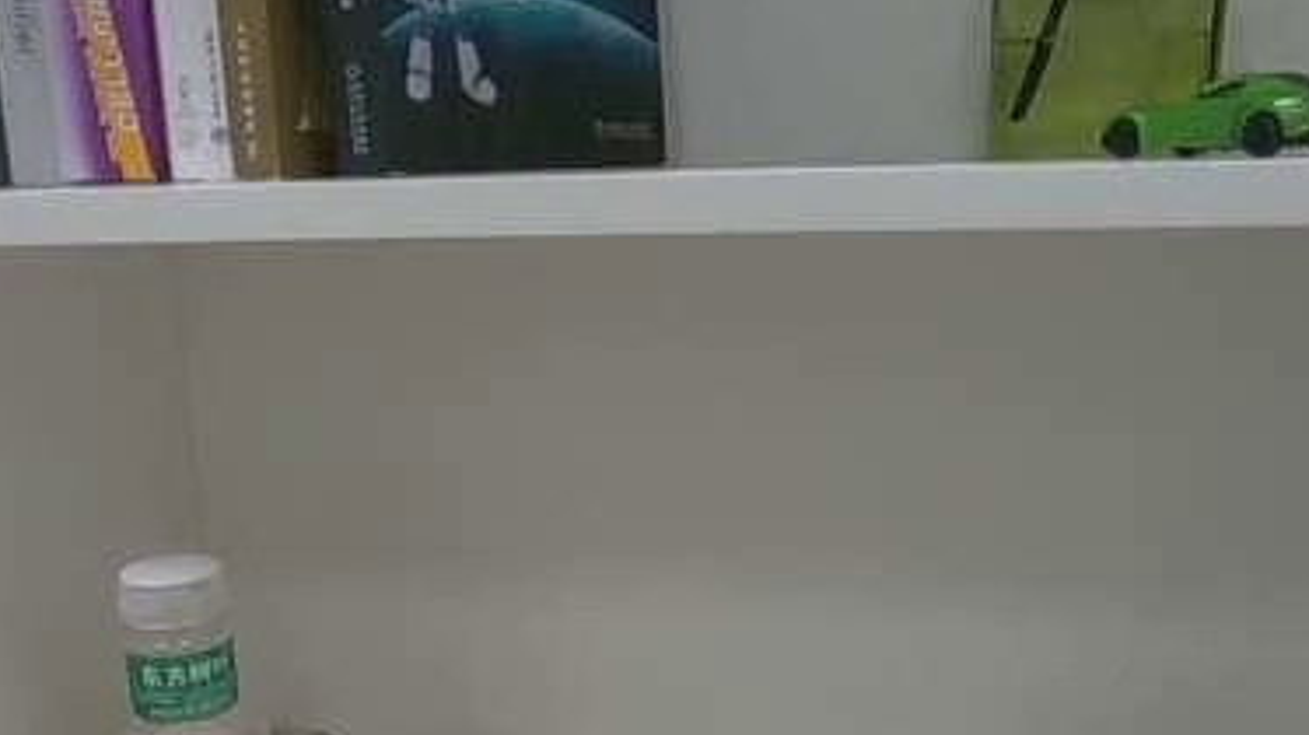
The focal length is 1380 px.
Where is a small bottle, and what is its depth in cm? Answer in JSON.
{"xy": [1111, 43], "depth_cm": 55.3}
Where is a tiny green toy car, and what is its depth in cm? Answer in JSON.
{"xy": [1251, 113], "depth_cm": 40.0}
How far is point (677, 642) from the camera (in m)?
0.70
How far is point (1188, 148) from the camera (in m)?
0.42
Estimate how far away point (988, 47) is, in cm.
59.5
